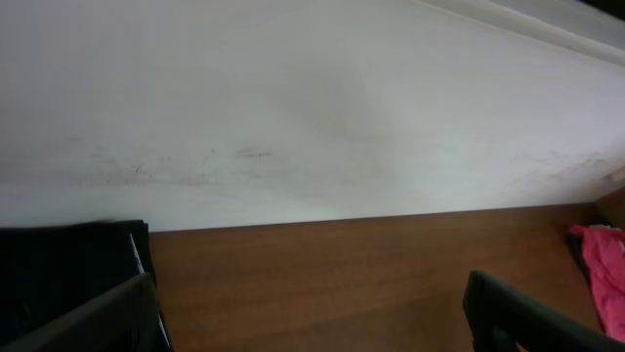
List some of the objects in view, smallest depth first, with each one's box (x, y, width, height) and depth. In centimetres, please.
1. black fabric: [0, 221, 156, 124]; 32.6 cm
2. black fabric: [566, 234, 25, 51]; 75.5 cm

